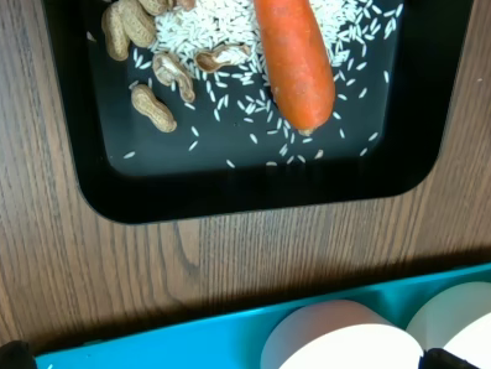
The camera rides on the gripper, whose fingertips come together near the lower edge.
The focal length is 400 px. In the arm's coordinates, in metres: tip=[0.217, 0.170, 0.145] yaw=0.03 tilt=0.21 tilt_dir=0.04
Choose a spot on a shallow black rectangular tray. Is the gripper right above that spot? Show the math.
Shallow black rectangular tray: pixel (175, 183)
Where the gripper would land: (170, 166)
Error right in the picture ≈ 0.002 m
Error up in the picture ≈ -0.009 m
Picture right, in the arm's axes = (cos(yaw), sin(yaw)) = (cos(0.03), sin(0.03)) = (1.000, 0.030)
Picture up, in the arm's axes = (-sin(yaw), cos(yaw)) = (-0.030, 1.000)
Move = error right * picture right + error up * picture up = 0.002 * (1.000, 0.030) + (-0.009) * (-0.030, 1.000) = (0.002, -0.009) m
New position = tip + move = (0.217, 0.170) + (0.002, -0.009) = (0.219, 0.161) m
Length of the move = sqrt(0.002^2 + (-0.009)^2) = 0.009 m
Lined up (within 0.02 m)? 0.009 < 0.02, so yes
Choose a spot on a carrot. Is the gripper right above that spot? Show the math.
Carrot: pixel (296, 55)
Where the gripper would land: (170, 166)
Error right in the picture ≈ 0.060 m
Error up in the picture ≈ 0.060 m
Picture right, in the arm's axes = (cos(yaw), sin(yaw)) = (cos(0.03), sin(0.03)) = (1.000, 0.030)
Picture up, in the arm's axes = (-sin(yaw), cos(yaw)) = (-0.030, 1.000)
Move = error right * picture right + error up * picture up = 0.060 * (1.000, 0.030) + 0.060 * (-0.030, 1.000) = (0.058, 0.062) m
New position = tip + move = (0.217, 0.170) + (0.058, 0.062) = (0.275, 0.232) m
Length of the move = sqrt(0.058^2 + 0.062^2) = 0.085 m
Lined up (within 0.02 m)? 0.085 >= 0.02, so no
